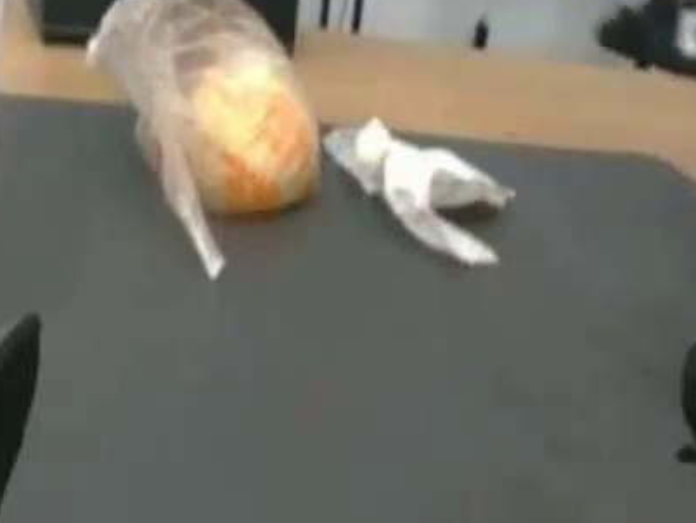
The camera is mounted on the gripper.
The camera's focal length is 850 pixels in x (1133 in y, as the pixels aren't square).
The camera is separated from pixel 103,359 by 29 cm.
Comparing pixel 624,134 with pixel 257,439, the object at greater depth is pixel 624,134.
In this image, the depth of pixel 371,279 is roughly 38 cm.
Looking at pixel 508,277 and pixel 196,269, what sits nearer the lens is pixel 196,269.
